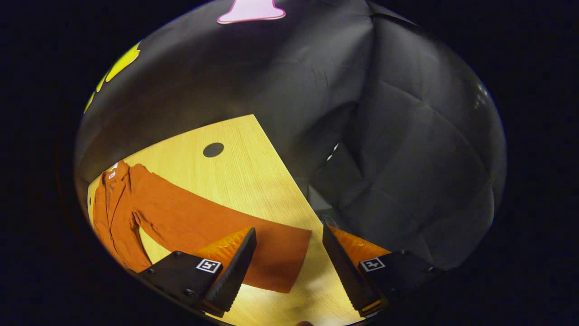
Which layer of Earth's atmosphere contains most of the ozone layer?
The stratosphere
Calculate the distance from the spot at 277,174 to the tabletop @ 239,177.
Around 6.6 cm, point to point.
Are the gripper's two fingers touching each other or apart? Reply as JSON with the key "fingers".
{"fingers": "apart"}
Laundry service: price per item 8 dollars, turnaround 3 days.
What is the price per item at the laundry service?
8 dollars
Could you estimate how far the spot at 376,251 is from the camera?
About 7.7 cm from the camera.
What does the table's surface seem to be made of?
Light wood or wood laminate
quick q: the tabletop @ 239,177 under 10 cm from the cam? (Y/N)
N
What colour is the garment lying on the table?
Rusty orange-brown
